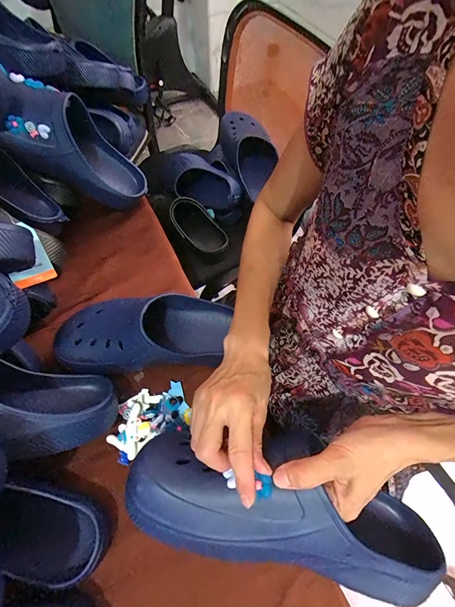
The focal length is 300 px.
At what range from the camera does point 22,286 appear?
393mm

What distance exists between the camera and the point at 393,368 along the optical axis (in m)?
0.26

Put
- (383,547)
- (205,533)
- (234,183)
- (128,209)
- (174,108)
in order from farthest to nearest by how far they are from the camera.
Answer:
(174,108) → (234,183) → (128,209) → (383,547) → (205,533)

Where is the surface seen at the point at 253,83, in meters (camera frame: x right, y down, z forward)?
(0.160, -1.350, 1.855)

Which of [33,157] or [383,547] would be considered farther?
[33,157]

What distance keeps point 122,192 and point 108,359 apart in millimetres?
338

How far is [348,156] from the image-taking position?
230 millimetres

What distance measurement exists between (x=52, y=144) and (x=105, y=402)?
1.379 feet

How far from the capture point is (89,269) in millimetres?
538

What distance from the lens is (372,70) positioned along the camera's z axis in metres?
0.20

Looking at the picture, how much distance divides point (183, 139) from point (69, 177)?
1488 millimetres

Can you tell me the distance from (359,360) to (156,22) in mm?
1851

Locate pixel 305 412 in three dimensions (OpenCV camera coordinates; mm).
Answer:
(120, 168, 463)

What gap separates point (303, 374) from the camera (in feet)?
1.43

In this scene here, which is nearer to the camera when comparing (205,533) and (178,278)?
(205,533)

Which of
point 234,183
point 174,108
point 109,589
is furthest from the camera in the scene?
point 174,108

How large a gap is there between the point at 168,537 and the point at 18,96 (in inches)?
24.82

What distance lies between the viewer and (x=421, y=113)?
0.19 meters

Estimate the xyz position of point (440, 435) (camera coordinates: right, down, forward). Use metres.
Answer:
(0.188, 0.117, 0.266)

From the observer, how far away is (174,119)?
72.73 inches

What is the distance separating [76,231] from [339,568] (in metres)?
0.61

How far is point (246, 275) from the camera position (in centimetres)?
37.1

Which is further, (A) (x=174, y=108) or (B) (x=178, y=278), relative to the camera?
(A) (x=174, y=108)
